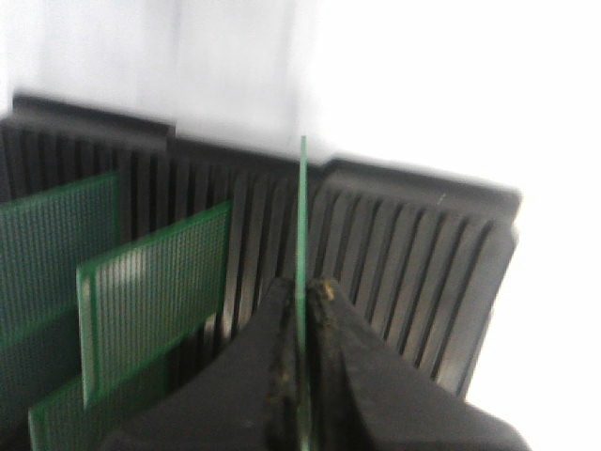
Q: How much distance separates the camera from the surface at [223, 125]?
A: About 24.0 centimetres.
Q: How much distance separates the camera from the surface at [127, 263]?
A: About 17.2 centimetres.
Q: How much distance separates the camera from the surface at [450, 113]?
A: About 21.9 centimetres.
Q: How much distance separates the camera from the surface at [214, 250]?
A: About 21.5 centimetres.
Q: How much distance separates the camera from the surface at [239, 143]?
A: About 24.1 centimetres.
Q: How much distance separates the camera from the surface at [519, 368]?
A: About 25.2 centimetres.
